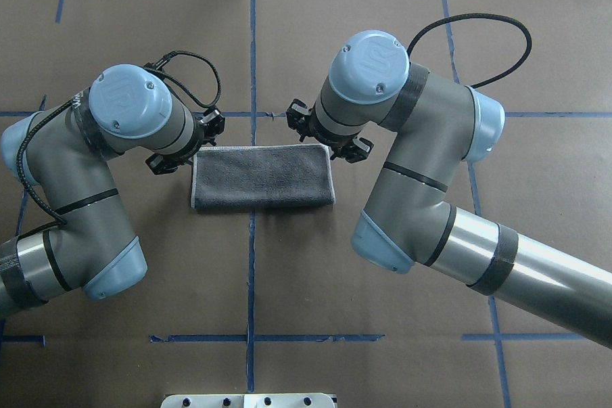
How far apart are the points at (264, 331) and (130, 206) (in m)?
0.315
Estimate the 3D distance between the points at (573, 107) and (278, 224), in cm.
61.3
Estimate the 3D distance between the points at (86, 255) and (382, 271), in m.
0.488
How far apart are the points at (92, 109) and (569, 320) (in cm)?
53.8
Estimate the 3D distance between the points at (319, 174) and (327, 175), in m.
0.015
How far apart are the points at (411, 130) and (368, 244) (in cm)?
13.4
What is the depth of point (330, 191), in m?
0.826
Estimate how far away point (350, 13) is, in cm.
97.9
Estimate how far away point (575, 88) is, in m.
0.925
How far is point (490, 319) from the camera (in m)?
0.767
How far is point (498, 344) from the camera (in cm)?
75.9
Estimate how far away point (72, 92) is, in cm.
90.7
